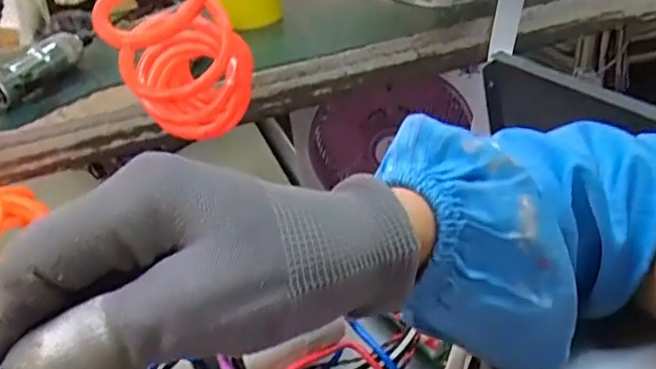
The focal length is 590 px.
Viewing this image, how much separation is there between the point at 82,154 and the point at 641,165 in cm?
56.3

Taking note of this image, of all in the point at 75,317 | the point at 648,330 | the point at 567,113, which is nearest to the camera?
the point at 75,317

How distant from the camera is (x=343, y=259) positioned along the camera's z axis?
7.66 inches

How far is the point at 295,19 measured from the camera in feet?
3.489

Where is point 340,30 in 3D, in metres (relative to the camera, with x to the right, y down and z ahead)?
(0.023, -0.271, 1.045)

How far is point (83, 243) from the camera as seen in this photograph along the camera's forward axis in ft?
0.576

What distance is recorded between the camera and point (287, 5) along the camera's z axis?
104.2cm

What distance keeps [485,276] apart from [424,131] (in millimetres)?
64

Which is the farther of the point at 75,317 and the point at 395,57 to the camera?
the point at 395,57

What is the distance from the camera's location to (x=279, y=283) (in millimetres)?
181

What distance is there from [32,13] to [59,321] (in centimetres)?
184.6

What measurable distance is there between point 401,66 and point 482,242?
0.539m

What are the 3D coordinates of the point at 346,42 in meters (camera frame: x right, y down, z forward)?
(0.033, -0.253, 1.060)

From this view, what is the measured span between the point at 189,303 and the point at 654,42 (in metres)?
1.491

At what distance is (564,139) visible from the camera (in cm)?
29.8

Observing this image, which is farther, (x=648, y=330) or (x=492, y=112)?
(x=492, y=112)

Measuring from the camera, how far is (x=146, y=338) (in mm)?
171

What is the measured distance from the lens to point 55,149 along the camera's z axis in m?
0.646

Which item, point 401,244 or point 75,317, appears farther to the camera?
point 401,244

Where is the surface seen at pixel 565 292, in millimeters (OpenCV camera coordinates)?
(99, 45, 247)

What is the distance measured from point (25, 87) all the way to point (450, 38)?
50.2 centimetres

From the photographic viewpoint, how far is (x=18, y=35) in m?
1.748

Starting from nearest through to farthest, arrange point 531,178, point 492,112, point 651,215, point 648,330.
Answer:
point 531,178
point 651,215
point 648,330
point 492,112
